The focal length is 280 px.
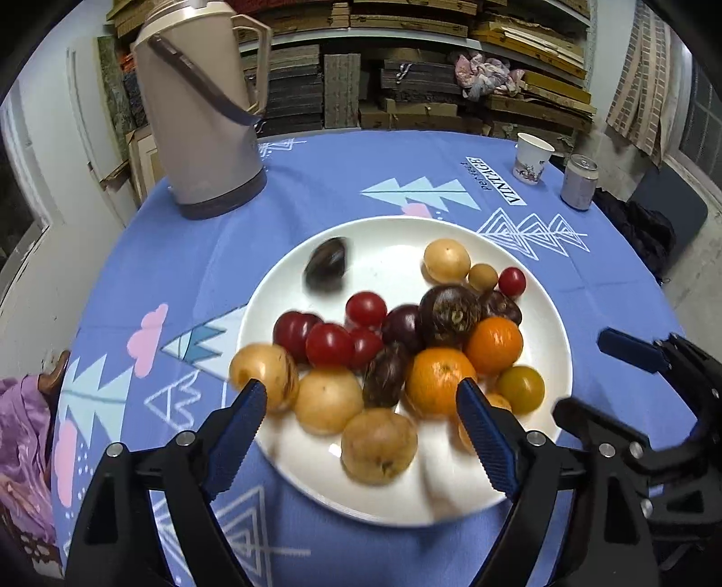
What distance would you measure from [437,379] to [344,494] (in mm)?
88

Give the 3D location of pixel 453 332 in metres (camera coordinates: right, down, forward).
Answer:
(0.057, 0.015, 0.165)

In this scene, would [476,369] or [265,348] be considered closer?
[265,348]

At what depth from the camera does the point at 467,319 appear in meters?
0.166

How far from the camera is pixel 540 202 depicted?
36.8 centimetres

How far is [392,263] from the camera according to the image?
263 mm

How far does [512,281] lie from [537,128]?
1.429 metres

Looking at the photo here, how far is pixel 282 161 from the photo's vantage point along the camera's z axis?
432mm

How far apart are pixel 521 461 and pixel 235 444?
0.308 ft

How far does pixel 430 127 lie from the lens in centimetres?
110.3

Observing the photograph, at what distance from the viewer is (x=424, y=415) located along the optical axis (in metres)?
0.164

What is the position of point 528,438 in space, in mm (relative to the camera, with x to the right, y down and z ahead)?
(53, 42, 70)

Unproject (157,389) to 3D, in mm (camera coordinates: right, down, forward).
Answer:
(-185, 74, 193)

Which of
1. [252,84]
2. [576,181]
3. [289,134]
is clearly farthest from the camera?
[289,134]

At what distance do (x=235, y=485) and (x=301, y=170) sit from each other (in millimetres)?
436

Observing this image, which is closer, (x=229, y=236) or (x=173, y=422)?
(x=173, y=422)

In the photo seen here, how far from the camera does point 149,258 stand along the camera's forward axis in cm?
29.8

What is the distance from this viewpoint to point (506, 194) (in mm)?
374

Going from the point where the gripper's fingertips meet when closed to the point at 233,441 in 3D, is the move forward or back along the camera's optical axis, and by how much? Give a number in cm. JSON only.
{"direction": "back", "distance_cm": 5.0}

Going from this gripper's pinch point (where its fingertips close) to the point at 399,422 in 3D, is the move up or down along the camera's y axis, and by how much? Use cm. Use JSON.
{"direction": "down", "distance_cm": 2.7}

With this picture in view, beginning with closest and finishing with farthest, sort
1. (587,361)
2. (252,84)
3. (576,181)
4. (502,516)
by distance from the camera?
(502,516), (587,361), (252,84), (576,181)

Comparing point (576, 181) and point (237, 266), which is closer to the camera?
point (237, 266)

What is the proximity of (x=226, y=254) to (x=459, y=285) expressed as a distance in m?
0.258

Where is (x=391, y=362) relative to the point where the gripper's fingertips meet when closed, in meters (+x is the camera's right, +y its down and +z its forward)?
(0.016, -0.004, 0.023)

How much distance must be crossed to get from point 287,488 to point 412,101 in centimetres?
141.0

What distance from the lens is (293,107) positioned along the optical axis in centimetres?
100.9

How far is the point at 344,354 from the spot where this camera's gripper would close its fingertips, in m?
0.035
